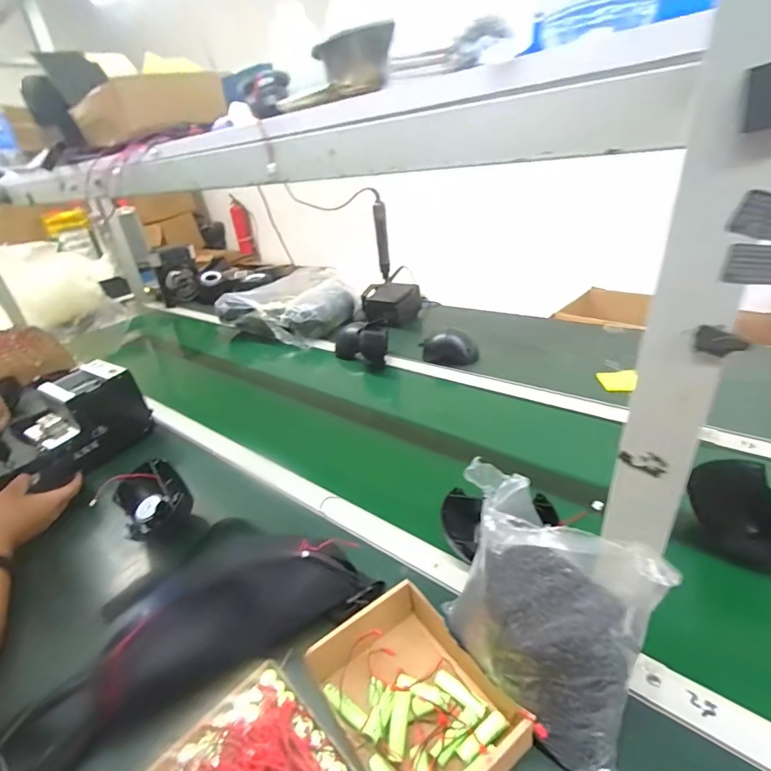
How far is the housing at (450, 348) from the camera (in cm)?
103.0
